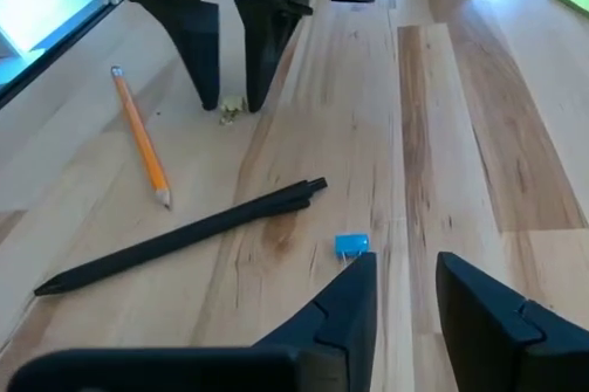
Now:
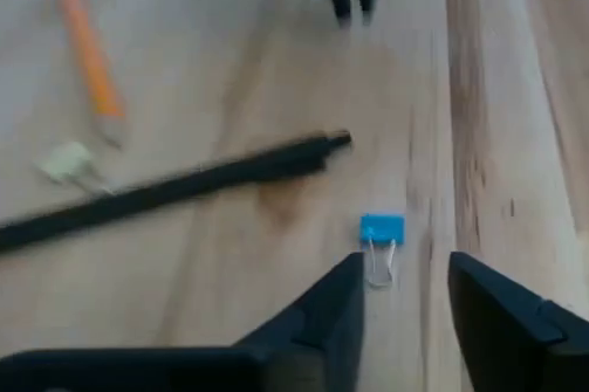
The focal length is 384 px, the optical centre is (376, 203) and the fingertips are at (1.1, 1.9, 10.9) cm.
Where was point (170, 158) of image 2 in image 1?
[202, 210]
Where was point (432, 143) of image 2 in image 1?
[390, 182]
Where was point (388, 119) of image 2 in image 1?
[356, 169]
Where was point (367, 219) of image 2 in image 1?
[340, 239]
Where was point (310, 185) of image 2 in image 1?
[300, 219]
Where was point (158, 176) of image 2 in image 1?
[195, 223]
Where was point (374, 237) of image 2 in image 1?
[346, 251]
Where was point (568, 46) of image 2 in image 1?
[492, 103]
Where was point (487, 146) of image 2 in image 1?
[431, 181]
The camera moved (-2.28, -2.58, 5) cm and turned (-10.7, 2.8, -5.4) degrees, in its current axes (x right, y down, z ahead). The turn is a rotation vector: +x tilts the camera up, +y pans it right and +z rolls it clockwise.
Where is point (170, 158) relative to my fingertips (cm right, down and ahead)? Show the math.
Match in image 1: (202, 210)
Lens distortion: small
Without the rotation = (202, 210) rotated by (10.7, -2.8, 5.4) degrees = (179, 119)
Disparity in y = 119 - 158 = -39 px
Pixels from centre = 119 - 203 = -84 px
Depth = (focal length × move down - pixels from centre × move ahead) / disparity = (384 × (-2.58) - (-84) × 5) / (-39) = (-990.72 - (-420)) / (-39) = -570.72 / (-39) = 14.6 cm
Right of the camera = (x - centre x) × depth / focal length = (170 - 376) × 14.6 / 384 = -7.8 cm
Down from the camera = (y - centre y) × depth / focal length = (158 - 203) × 14.6 / 384 = -1.7 cm
Offset = (right, down, depth) - fingertips = (-7.8, -1.7, 14.6) - (1.1, 1.9, 10.9) = (-8.9, -3.6, 3.7) cm
Would the fingertips close on that exact spot? no
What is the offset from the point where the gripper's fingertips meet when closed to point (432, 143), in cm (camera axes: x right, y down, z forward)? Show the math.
Match in image 1: (390, 182)
Lens distortion: small
Without the rotation = (390, 182) rotated by (10.7, -2.8, 5.4) degrees = (377, 109)
Disparity in x = 377 - 432 = -55 px
Pixels from centre = 377 - 376 = 1 px
Depth = (focal length × move right - pixels from centre × move ahead) / disparity = (384 × (-2.28) - 1 × 5) / (-55) = (-875.52 - 5) / (-55) = -880.52 / (-55) = 16.0 cm
Right of the camera = (x - centre x) × depth / focal length = (432 - 376) × 16.0 / 384 = 2.3 cm
Down from the camera = (y - centre y) × depth / focal length = (143 - 203) × 16.0 / 384 = -2.5 cm
Offset = (right, down, depth) - fingertips = (2.3, -2.5, 16.0) - (1.1, 1.9, 10.9) = (1.2, -4.4, 5.1) cm
Would the fingertips close on that exact spot? no
